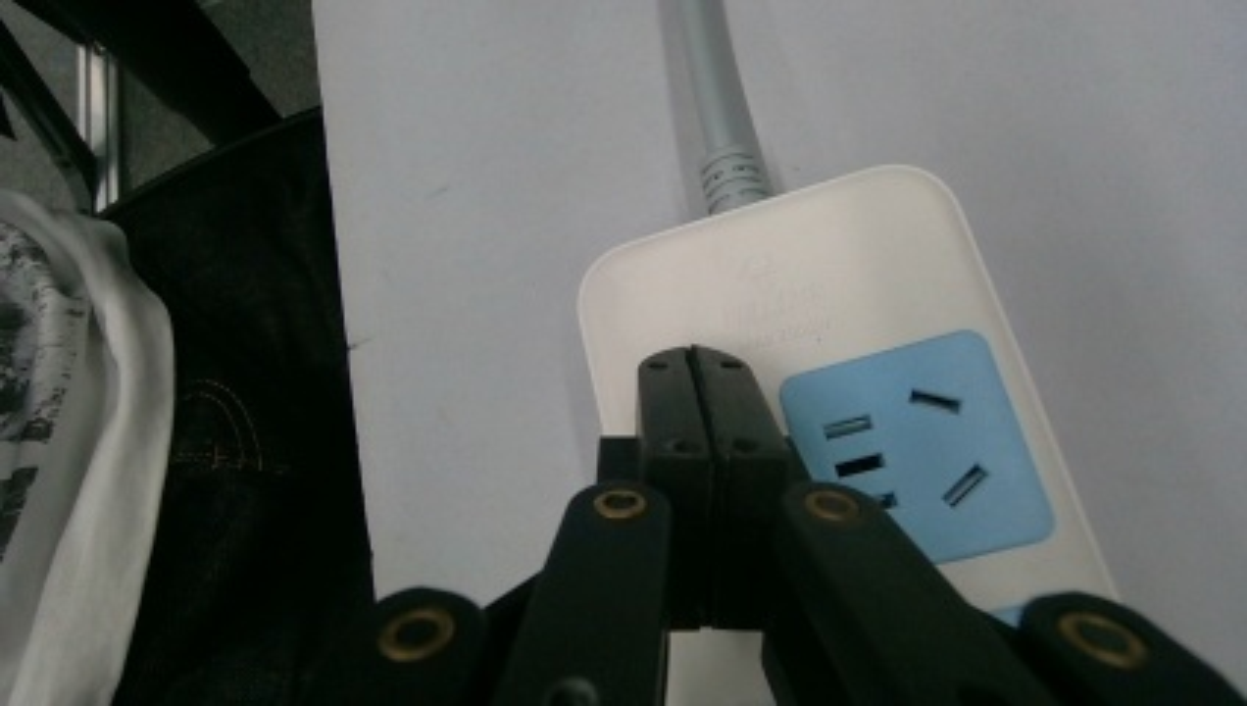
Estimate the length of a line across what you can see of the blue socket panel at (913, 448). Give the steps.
Real size ≈ 3.4 cm
Edge pixels: (886, 352), (946, 561)
Size in pixels = sqrt((946 - 886)^2 + (561 - 352)^2) = 217 px
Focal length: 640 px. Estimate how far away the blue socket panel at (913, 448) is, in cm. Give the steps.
Depth = focal length * real size / size in pixels = 640 * 3.4 / 217 = 10.0 cm
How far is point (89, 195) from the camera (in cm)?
109.7
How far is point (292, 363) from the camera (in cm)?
30.5
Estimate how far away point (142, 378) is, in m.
0.26
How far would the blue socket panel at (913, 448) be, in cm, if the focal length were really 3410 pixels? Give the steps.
Depth = focal length * real size / size in pixels = 3410 * 3.4 / 217 = 53.4 cm
